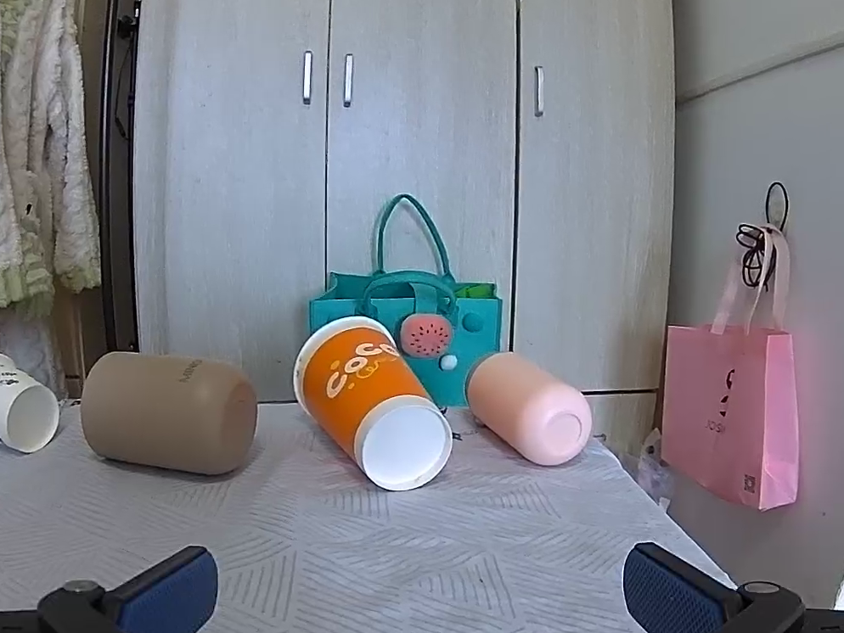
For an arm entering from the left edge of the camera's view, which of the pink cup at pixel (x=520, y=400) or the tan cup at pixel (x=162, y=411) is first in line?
The tan cup
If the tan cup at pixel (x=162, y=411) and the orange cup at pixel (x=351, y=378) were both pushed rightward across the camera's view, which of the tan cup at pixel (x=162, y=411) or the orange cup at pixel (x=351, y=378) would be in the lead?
The orange cup
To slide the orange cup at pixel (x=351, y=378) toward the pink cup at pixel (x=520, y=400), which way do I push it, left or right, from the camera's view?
Right
